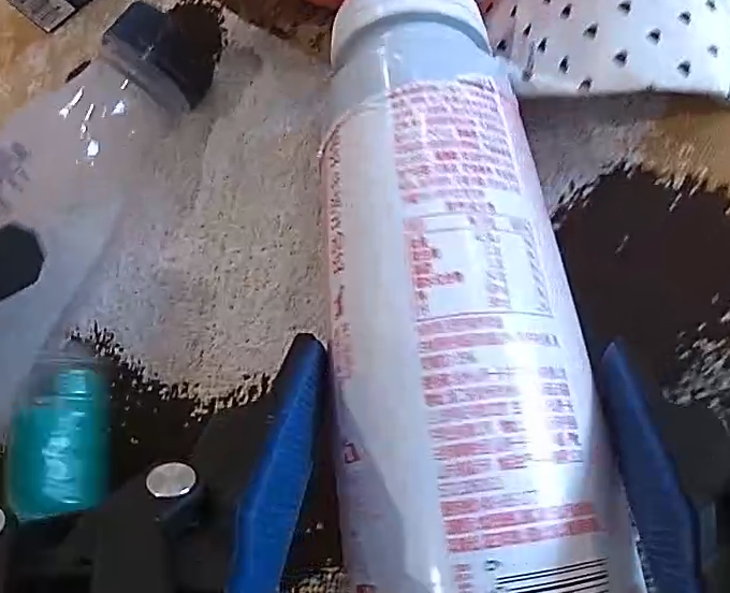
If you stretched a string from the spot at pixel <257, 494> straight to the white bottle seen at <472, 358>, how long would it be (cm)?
Approx. 4.1 centimetres.
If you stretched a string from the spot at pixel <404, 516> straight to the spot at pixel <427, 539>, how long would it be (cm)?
Approx. 0.5 centimetres.
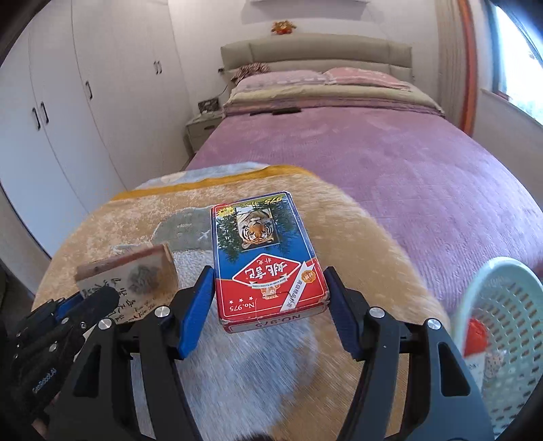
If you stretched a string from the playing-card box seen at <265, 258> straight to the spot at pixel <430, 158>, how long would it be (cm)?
Approx. 86.1 centimetres.
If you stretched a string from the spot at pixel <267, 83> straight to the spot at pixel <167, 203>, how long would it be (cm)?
Approx. 138.1 centimetres.
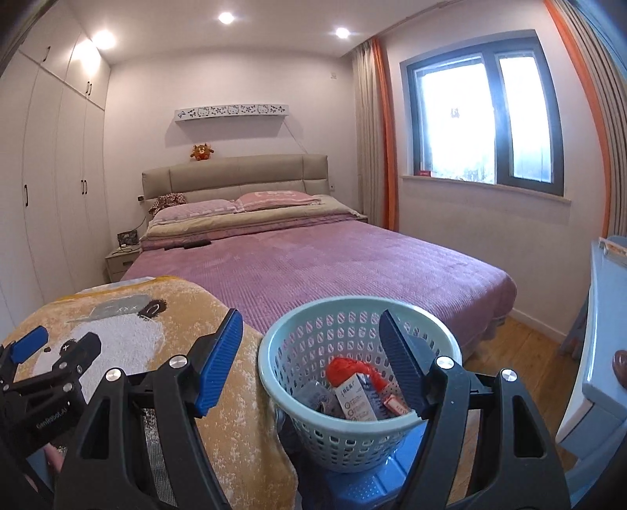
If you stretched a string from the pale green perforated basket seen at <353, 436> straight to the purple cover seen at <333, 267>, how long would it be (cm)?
Approx. 85.4 centimetres.
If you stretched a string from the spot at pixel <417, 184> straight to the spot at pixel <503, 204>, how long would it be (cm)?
Approx. 88.3 centimetres.
